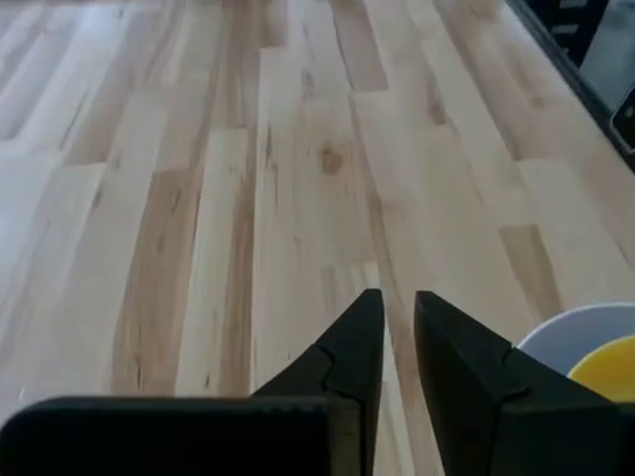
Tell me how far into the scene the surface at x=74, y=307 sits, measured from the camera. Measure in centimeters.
Depth: 31.4 cm.
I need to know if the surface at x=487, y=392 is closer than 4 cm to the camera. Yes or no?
No.
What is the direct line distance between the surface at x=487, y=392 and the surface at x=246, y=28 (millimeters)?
Somewhere around 582 mm.
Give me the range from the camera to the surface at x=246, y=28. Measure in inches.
The depth is 21.7 in.
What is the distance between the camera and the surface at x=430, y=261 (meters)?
It's roughly 0.307 m from the lens.
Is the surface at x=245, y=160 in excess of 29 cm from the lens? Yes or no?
Yes.
